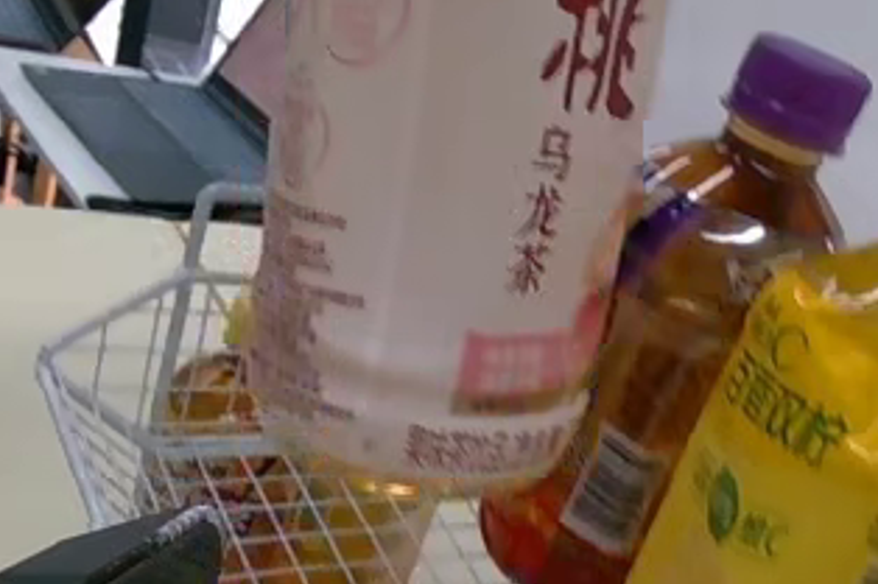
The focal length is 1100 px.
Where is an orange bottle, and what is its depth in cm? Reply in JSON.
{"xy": [736, 202], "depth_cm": 25.7}
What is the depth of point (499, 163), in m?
0.181
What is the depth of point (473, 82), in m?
0.175
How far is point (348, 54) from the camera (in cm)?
17.7
